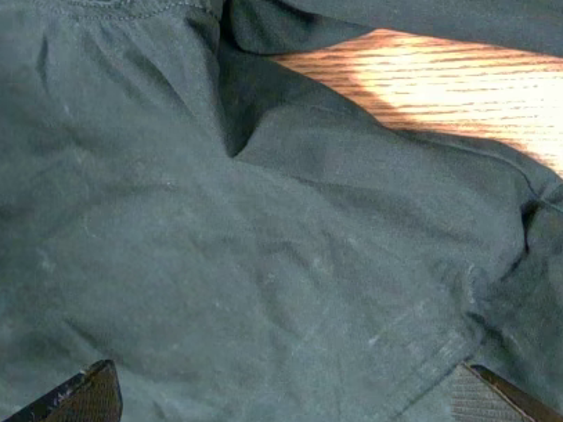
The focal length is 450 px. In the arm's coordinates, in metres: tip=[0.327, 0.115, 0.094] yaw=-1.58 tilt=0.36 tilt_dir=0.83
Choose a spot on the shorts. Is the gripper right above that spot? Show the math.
Shorts: pixel (204, 248)
Spot straight below the gripper: (362, 258)
Offset right in the image: about -0.077 m
Offset up in the image: about -0.002 m
Image right, in the arm's axes = (cos(yaw), sin(yaw)) = (cos(-1.58), sin(-1.58)) = (-0.009, -1.000)
Image up, in the arm's axes = (-sin(yaw), cos(yaw)) = (1.000, -0.009)
Move = offset right * image right + offset up * image up = -0.077 * (-0.009, -1.000) + (-0.002) * (1.000, -0.009) = (-0.001, 0.077) m
New position = tip + move = (0.327, 0.115) + (-0.001, 0.077) = (0.326, 0.192) m
Length of the move = sqrt((-0.001)^2 + 0.077^2) = 0.077 m
Lined up (within 0.02 m)? 0.077 >= 0.02, so no
